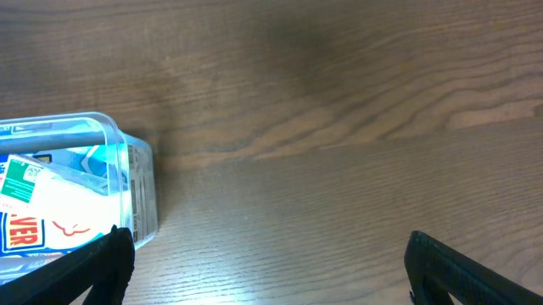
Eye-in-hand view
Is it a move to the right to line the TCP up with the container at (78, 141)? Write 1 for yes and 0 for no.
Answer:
0
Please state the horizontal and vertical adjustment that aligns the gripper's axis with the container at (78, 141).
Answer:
190 millimeters left; 32 millimeters down
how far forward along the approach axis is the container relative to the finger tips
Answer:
177 millimeters
